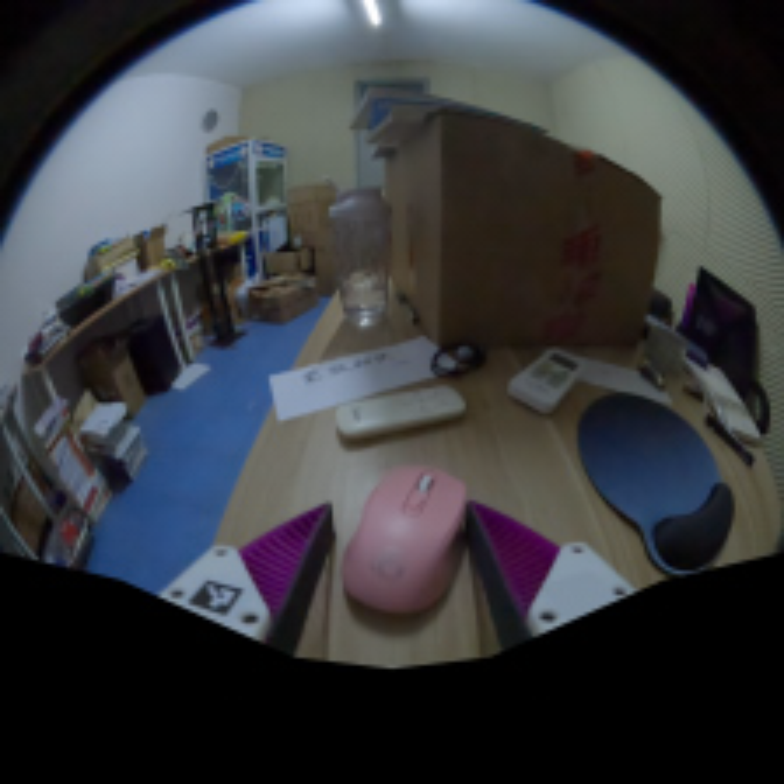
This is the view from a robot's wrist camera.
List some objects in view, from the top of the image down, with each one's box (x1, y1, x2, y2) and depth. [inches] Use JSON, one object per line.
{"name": "large cardboard box", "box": [385, 108, 662, 346], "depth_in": 12.2}
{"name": "large cardboard box", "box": [287, 182, 336, 298], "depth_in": 102.5}
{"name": "clear plastic bottle", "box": [329, 189, 392, 329], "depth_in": 14.7}
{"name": "large cardboard box", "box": [248, 284, 318, 322], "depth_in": 90.4}
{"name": "white paper sheet", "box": [270, 336, 438, 420], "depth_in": 13.7}
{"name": "white air conditioner remote", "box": [508, 350, 581, 413], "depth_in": 12.2}
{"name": "white paper sheet", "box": [578, 357, 672, 406], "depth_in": 13.4}
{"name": "white remote control", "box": [336, 385, 466, 438], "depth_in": 11.0}
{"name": "pink computer mouse", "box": [343, 466, 466, 612], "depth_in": 5.3}

